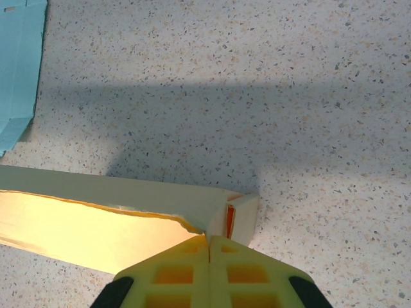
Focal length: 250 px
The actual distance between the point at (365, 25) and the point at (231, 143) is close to 14.3 centimetres.
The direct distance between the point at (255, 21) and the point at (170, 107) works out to 11.0 centimetres.
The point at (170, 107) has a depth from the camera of 24.3 centimetres.
